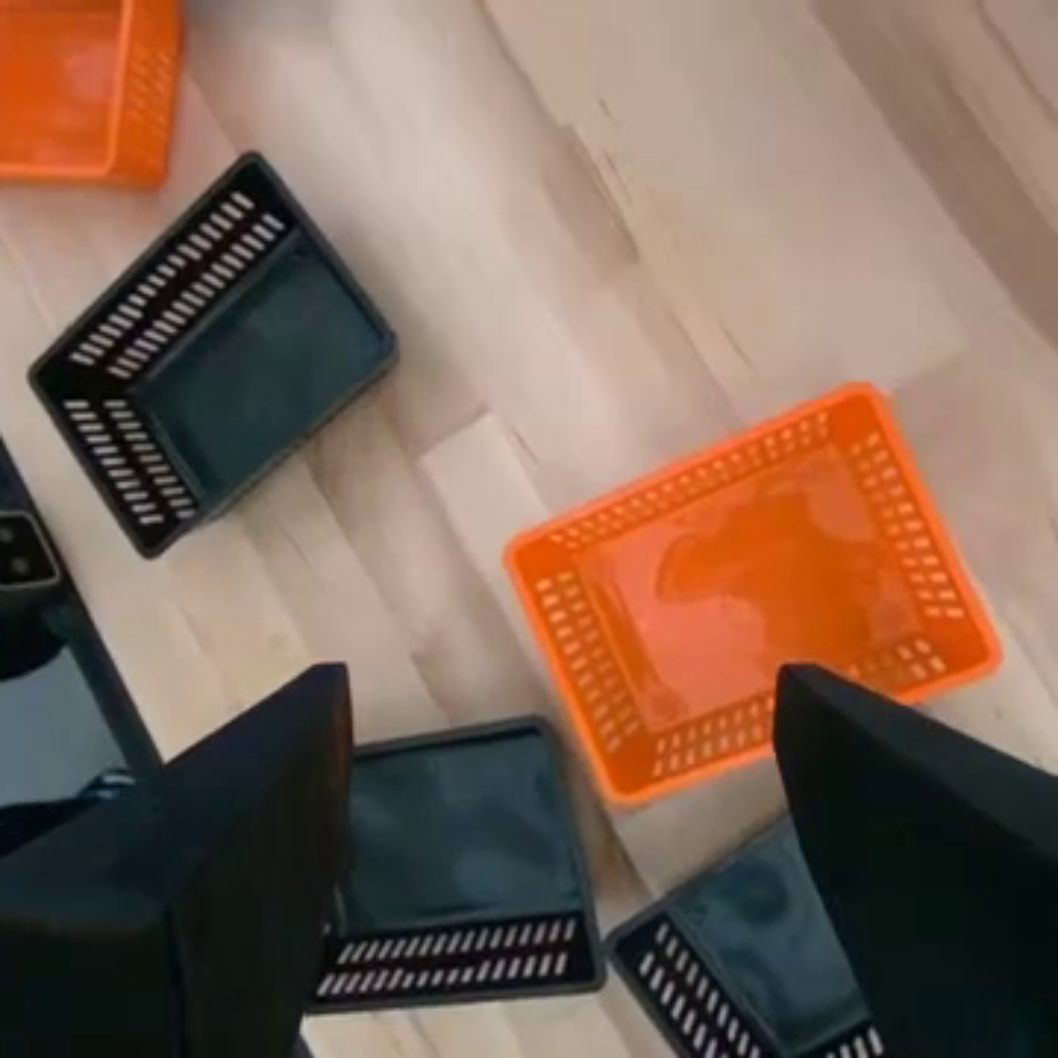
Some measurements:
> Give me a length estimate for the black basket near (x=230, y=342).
0.155 metres
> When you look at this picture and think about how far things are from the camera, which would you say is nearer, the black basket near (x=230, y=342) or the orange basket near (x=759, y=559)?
The orange basket
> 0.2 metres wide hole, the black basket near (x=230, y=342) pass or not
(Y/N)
Y
